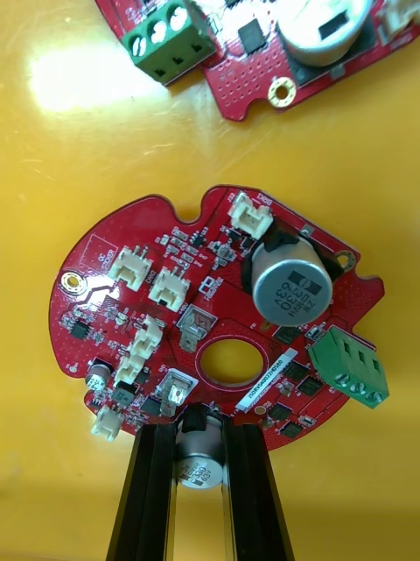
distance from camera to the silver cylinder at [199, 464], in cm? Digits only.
9.2
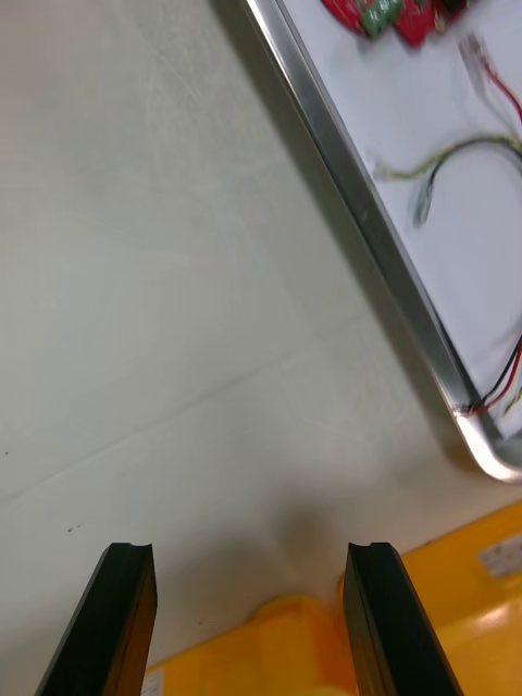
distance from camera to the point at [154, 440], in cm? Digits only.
24.5
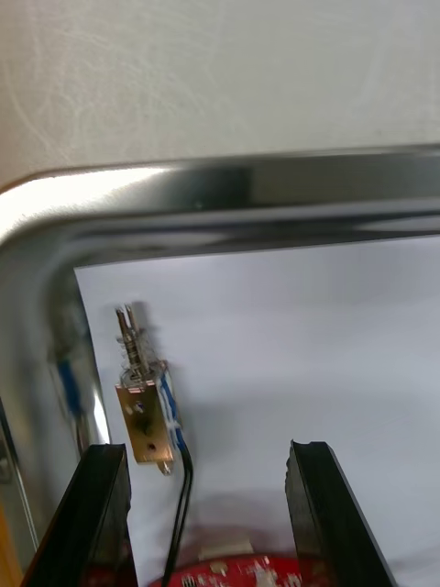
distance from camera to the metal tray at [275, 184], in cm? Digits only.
7.9
